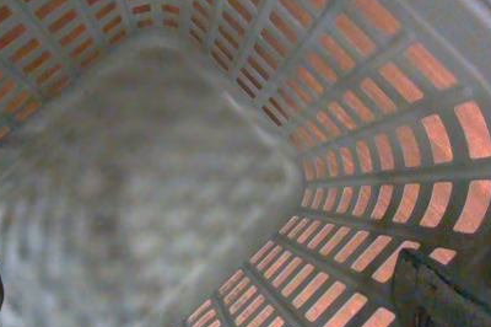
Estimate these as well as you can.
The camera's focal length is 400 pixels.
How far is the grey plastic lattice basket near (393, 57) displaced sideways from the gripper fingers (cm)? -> right by 9.5 cm
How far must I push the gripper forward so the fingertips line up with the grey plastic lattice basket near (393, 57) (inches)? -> 4.7 in
